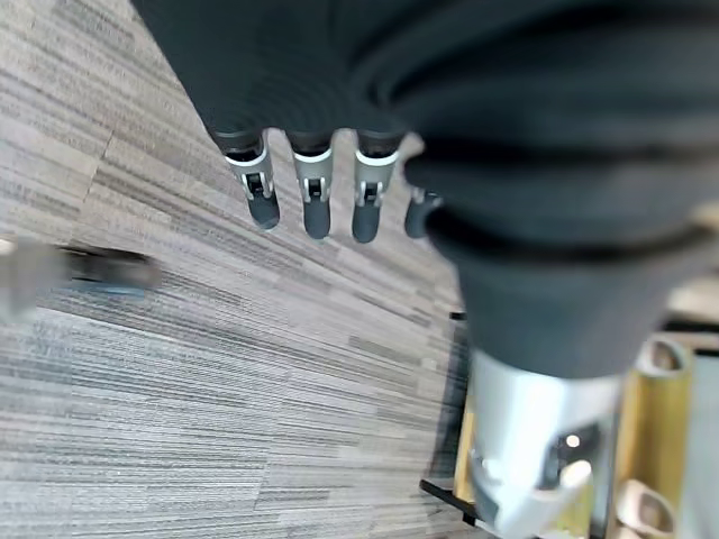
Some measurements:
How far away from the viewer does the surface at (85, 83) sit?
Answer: 49.8 centimeters
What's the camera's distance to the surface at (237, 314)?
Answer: 66.3 centimeters
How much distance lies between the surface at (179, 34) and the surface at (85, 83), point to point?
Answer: 62.1 centimeters
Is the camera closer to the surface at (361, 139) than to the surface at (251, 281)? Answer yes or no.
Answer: Yes
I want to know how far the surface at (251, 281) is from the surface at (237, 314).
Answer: 6.9 centimeters
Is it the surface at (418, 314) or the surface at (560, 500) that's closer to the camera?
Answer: The surface at (560, 500)
